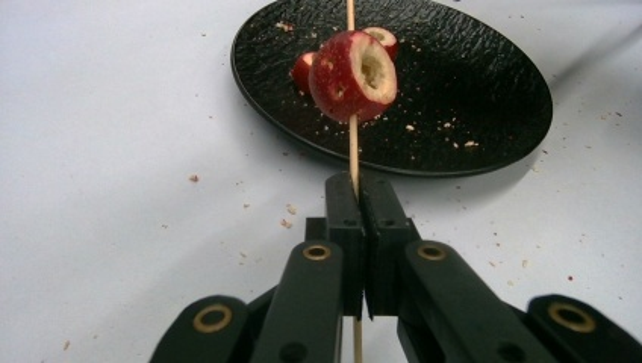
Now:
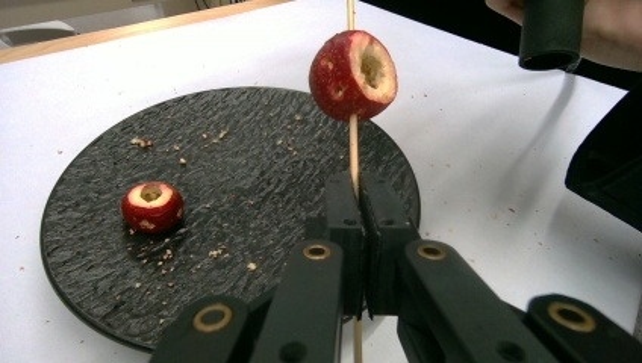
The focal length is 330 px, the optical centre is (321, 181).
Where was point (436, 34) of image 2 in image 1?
out of view
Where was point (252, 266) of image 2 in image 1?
[408, 128]
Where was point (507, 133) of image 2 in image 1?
[606, 55]
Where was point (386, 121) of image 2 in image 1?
hidden
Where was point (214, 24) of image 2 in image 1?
out of view
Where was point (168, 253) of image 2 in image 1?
hidden
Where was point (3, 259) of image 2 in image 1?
[192, 109]
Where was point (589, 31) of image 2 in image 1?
out of view
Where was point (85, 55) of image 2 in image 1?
out of view
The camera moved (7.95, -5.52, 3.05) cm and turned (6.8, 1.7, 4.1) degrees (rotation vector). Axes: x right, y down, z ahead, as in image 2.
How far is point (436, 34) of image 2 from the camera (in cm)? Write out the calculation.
Same point in image 1: out of view, so can't triangulate
Depth ≈ 45.8 cm
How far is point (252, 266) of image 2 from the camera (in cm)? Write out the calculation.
Same point in image 1: (408, 128)
Lens distortion: small
Without the rotation = (408, 128) rotated by (-6.8, -1.7, -4.1) degrees = (394, 162)
Parallax in x = 394 - 252 = 142 px
Pixels from centre = 394 - 321 = 73 px
Depth = (focal length * move right - pixels from centre * move ahead) / parallax = (330 * 7.95 - 73 * 3.05) / 142 = (2623.5 - 222.65) / 142 = 2400.85 / 142 = 16.9 cm
